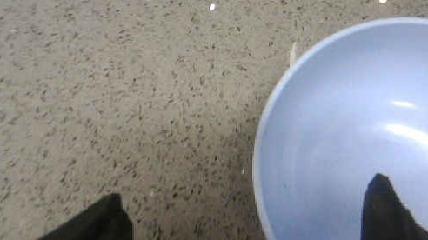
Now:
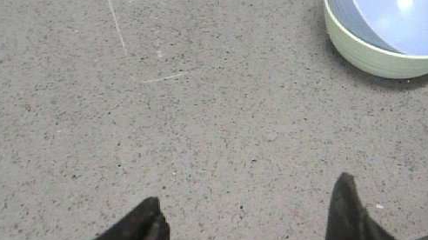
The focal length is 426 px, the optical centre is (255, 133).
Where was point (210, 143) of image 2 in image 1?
out of view
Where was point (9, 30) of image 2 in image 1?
[146, 52]
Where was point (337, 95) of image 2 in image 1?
out of view
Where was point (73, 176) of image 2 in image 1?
out of view
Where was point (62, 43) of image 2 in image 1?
[225, 103]
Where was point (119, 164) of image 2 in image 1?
out of view
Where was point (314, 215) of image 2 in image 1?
out of view
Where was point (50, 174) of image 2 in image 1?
out of view
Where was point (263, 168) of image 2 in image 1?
out of view
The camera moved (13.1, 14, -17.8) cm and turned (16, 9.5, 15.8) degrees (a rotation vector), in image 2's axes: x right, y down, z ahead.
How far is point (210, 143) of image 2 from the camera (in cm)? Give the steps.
Same point in image 1: out of view, so can't triangulate
Depth ≈ 34.7 cm
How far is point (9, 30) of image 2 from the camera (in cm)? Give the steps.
Same point in image 1: (146, 52)
Lens distortion: small
With the camera's turn undone = (146, 52) rotated by (-16, -9.5, -15.8) degrees = (65, 214)
Disparity in y = 214 - 30 = 184 px
Pixels from centre = 214 - 133 = 81 px
Depth = (focal length × move down - pixels from centre × move ahead) / disparity = (426 × 14 - 81 × (-17.8)) / 184 = (5964 - (-1441.8)) / 184 = 7405.8 / 184 = 40.2 cm
